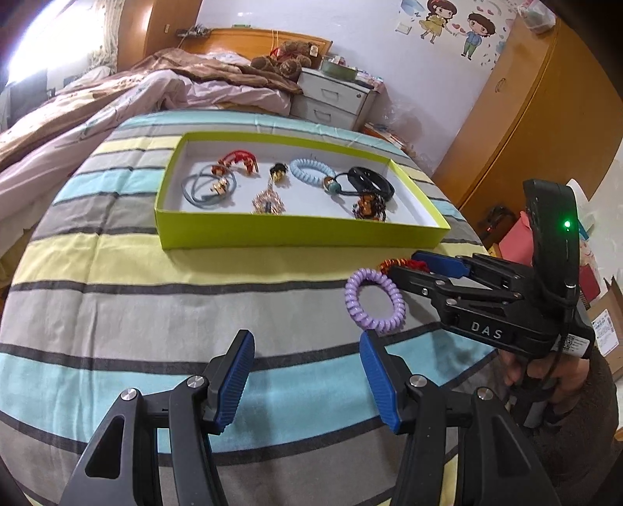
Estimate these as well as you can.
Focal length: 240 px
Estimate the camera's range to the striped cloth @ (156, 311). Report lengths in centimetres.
Looks like 12.1 centimetres.
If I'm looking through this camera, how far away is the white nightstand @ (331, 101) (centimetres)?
Estimated at 103.7 centimetres.
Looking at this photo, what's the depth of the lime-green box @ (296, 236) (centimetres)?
Its depth is about 17.3 centimetres.
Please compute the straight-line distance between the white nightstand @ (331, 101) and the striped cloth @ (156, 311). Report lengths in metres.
That's roughly 1.326 metres.
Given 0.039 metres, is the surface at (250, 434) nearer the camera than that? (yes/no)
no
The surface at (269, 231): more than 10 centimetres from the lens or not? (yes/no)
yes
